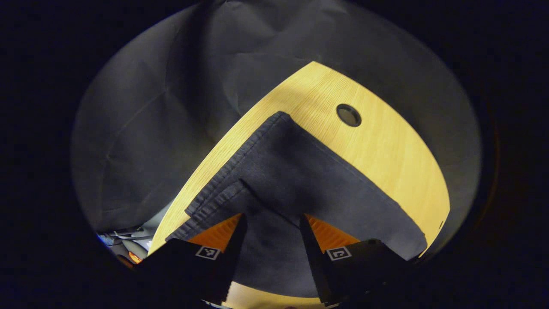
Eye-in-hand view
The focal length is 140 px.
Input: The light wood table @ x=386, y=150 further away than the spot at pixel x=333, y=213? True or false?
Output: true
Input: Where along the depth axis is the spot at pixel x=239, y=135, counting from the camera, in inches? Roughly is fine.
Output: 8 in
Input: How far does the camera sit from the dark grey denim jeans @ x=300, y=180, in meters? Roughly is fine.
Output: 0.18 m
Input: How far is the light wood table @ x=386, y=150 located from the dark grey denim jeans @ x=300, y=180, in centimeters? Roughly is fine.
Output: 21 cm
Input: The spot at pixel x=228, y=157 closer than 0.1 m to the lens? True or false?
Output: false
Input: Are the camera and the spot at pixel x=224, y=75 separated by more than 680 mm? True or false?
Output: false
